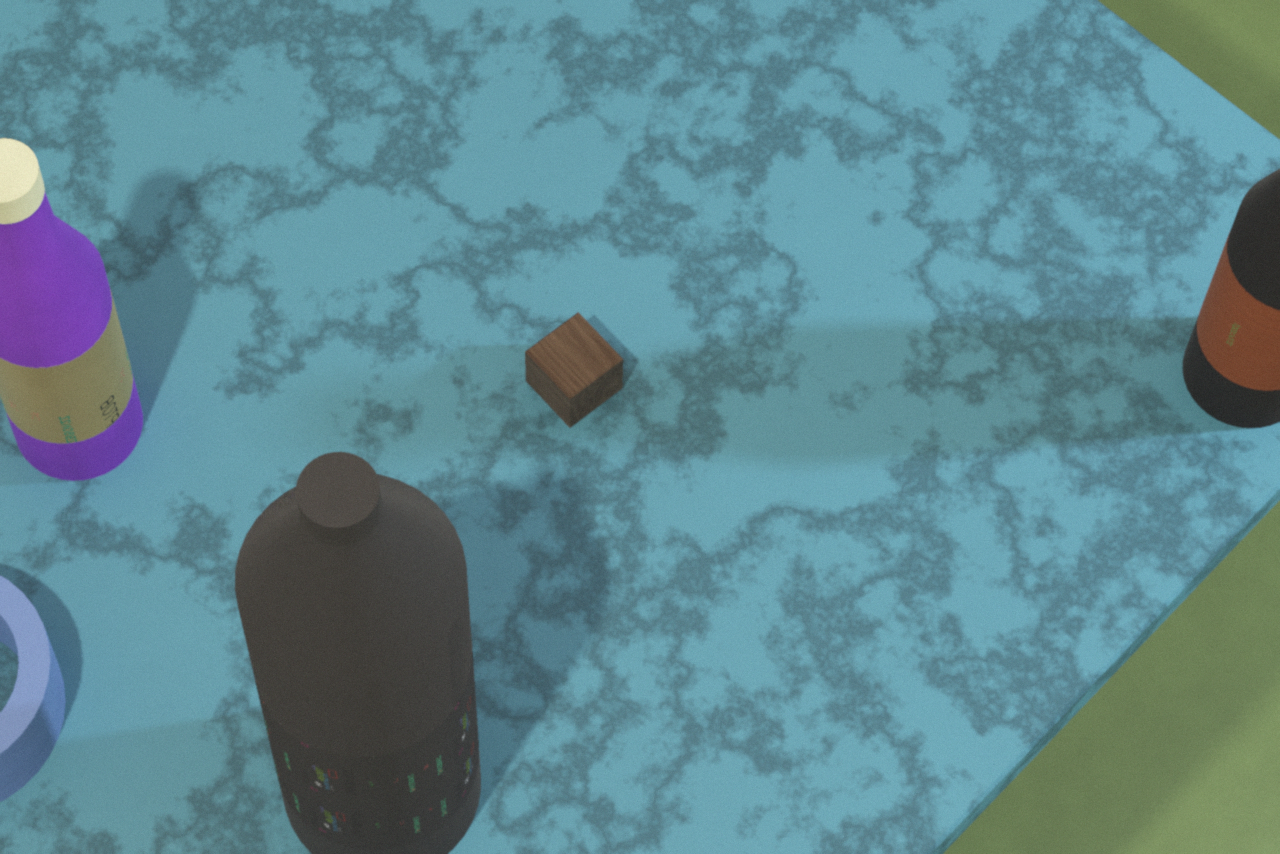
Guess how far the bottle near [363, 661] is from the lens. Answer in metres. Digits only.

1.20

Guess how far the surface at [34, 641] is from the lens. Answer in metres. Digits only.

1.41

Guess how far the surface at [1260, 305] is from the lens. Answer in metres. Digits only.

1.42

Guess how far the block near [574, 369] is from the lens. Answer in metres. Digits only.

1.49

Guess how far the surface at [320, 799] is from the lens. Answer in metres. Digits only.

1.33

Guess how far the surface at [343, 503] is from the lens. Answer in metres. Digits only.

1.15

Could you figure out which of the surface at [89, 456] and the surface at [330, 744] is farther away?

surface at [89, 456]

